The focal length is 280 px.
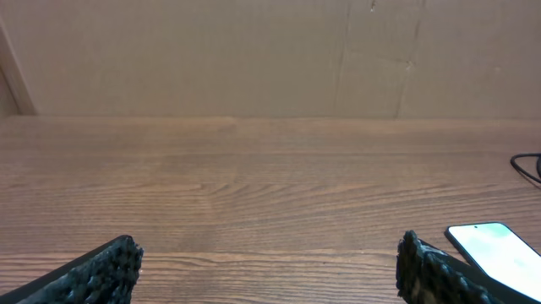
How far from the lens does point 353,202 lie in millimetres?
374

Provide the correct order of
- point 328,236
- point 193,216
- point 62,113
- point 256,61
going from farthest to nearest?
1. point 62,113
2. point 256,61
3. point 193,216
4. point 328,236

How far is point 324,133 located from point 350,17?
9.13 inches

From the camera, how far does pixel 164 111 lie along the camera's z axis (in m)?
0.61

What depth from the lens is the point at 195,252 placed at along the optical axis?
29.9 cm

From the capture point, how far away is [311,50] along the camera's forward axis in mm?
559

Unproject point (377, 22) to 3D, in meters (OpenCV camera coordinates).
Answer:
(0.209, -0.257, 0.537)

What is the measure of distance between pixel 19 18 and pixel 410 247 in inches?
29.02

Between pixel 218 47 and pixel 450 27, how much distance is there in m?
0.47

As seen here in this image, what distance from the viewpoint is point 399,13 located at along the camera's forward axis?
530 mm

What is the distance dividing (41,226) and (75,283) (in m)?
0.35

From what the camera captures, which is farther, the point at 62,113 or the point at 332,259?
the point at 62,113

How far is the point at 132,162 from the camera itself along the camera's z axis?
0.45 m

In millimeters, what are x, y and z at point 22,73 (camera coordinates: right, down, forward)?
(-520, -164, 568)

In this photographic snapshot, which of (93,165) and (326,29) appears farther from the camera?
(326,29)

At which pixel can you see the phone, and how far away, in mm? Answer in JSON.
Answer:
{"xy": [500, 252], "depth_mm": 293}

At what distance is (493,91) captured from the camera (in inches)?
24.01

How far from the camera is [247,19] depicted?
0.53 metres
